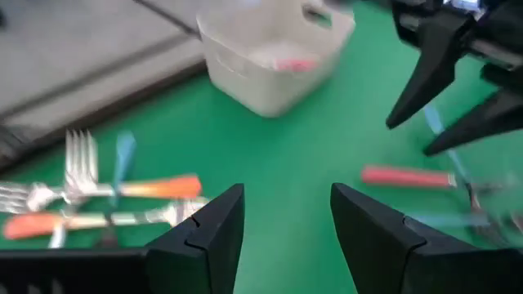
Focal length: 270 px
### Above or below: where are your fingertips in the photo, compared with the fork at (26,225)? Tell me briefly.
The fingertips appear above the fork at (26,225) in the photo.

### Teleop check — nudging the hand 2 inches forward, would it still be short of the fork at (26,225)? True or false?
True

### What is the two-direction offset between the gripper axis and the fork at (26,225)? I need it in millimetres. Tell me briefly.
It's 216 millimetres to the left and 84 millimetres down.

